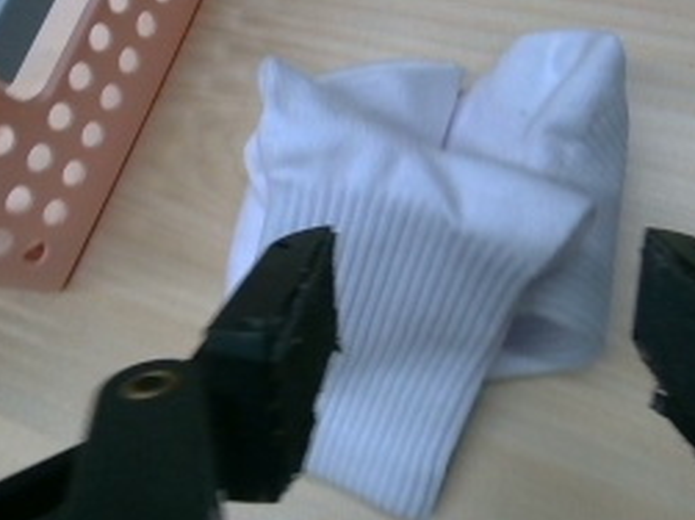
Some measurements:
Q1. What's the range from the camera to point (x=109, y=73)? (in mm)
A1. 220mm.

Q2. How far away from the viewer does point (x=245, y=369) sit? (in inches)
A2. 2.8in.

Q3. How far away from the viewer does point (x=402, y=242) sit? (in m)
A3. 0.166m.

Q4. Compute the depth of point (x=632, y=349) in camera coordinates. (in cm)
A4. 17.7cm.

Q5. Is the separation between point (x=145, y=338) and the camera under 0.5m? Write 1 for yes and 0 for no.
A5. 1

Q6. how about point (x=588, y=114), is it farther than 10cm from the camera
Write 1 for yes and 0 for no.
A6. 1

